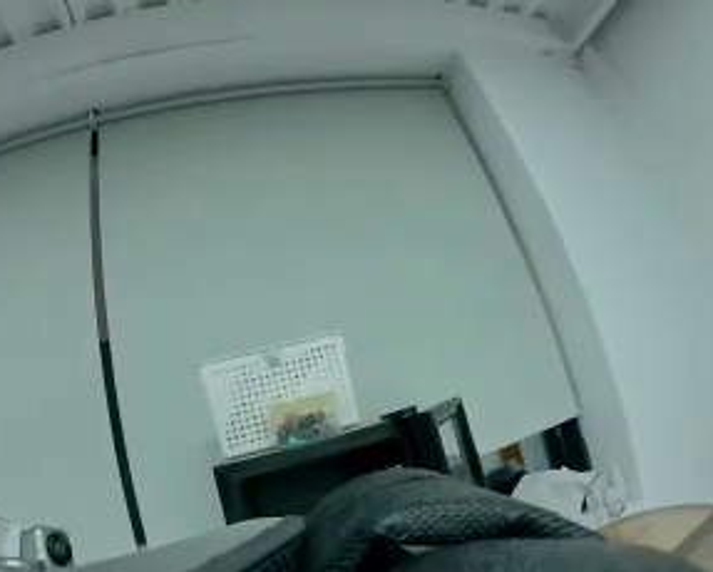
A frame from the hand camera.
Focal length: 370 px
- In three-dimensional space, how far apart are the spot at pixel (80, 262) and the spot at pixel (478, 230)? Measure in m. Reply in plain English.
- Roughly 1.62 m in a straight line.
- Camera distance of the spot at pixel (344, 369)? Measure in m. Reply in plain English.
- Approximately 0.83 m.
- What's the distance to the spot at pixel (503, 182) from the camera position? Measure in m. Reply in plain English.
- 1.72 m or so.
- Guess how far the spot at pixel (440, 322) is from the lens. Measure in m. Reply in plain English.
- 1.42 m, roughly.
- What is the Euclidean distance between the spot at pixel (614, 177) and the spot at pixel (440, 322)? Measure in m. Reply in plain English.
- Just about 1.27 m.
